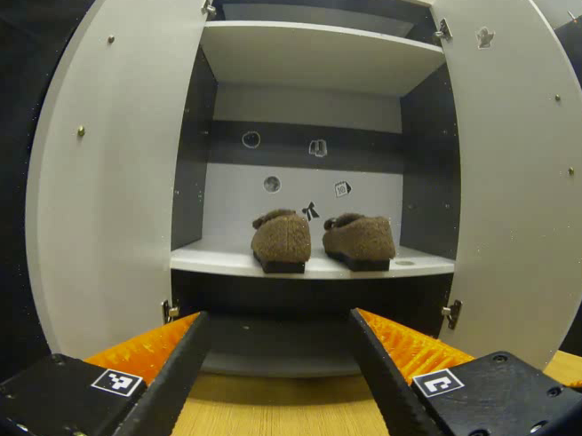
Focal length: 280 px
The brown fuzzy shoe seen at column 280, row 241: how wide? Best guess: 8.2 cm.
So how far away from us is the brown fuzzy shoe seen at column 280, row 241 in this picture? Approximately 36.5 cm.
